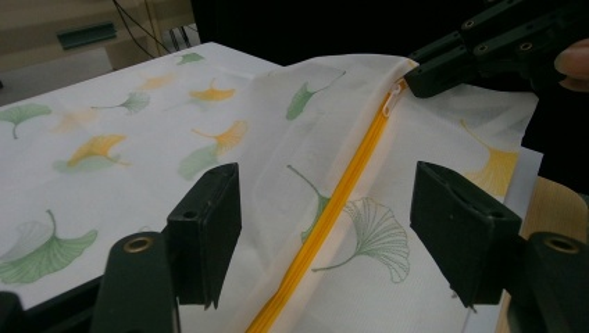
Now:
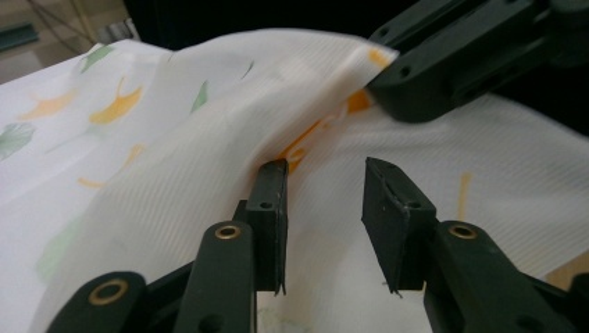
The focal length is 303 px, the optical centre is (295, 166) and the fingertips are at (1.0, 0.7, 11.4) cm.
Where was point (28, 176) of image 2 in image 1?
[152, 125]
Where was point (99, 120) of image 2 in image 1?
[199, 97]
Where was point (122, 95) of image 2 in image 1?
[216, 89]
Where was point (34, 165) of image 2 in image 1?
[154, 119]
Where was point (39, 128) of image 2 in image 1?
[152, 96]
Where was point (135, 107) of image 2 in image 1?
[230, 99]
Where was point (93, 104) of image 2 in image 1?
[192, 86]
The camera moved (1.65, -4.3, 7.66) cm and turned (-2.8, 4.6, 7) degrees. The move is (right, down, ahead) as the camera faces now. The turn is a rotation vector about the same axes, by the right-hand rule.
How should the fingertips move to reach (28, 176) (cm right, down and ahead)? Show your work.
Same point in image 1: (152, 125)
Lens distortion: small
Without the rotation = (152, 125) rotated by (2.8, -4.6, -7) degrees = (115, 128)
Shift in x = 115 − 28 = 87 px
Pixels from centre = 115 − 295 = -180 px
Depth = (focal length × move right − pixels from centre × move ahead) / shift = (303 × 1.65 − (-180) × 7.66) / 87 = (499.95 − (-1378.8)) / 87 = 1878.75 / 87 = 21.6 cm
Right of the camera ≈ -19.3 cm
Down from the camera ≈ 0.7 cm
From the fingertips = (right, down, depth) − fingertips = (-19.3, 0.7, 21.6) − (1.0, 0.7, 11.4) = (-20.3, 0.0, 10.2) cm
Between the fingers? no
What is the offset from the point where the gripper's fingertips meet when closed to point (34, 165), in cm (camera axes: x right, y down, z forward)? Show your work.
Same point in image 1: (154, 119)
Lens distortion: small
Without the rotation = (154, 119) rotated by (2.8, -4.6, -7) degrees = (116, 121)
Shift in x = 116 − 34 = 82 px
Pixels from centre = 116 − 295 = -179 px
Depth = (focal length × move right − pixels from centre × move ahead) / shift = (303 × 1.65 − (-179) × 7.66) / 82 = (499.95 − (-1371.14)) / 82 = 1871.09 / 82 = 22.8 cm
Right of the camera ≈ -19.9 cm
Down from the camera ≈ -0.1 cm
From the fingertips = (right, down, depth) − fingertips = (-19.9, -0.1, 22.8) − (1.0, 0.7, 11.4) = (-20.9, -0.8, 11.4) cm
Between the fingers? no
